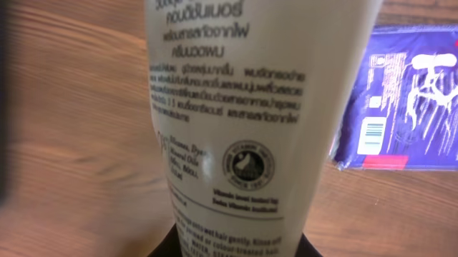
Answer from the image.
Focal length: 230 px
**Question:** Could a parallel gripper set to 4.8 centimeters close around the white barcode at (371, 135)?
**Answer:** Yes.

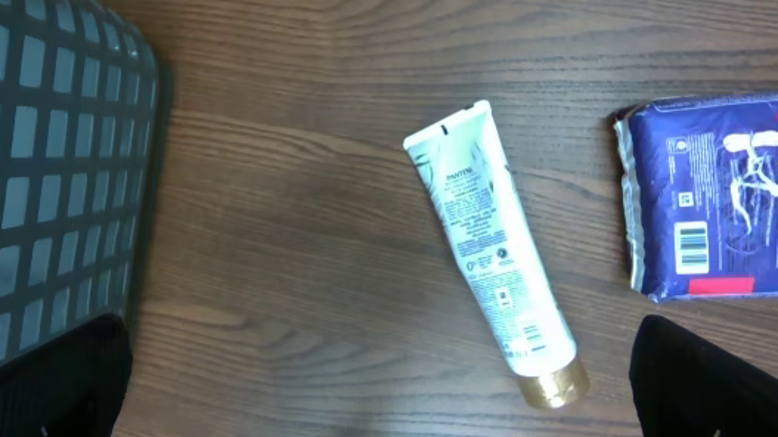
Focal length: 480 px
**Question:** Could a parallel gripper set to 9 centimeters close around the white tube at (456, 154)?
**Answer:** Yes.

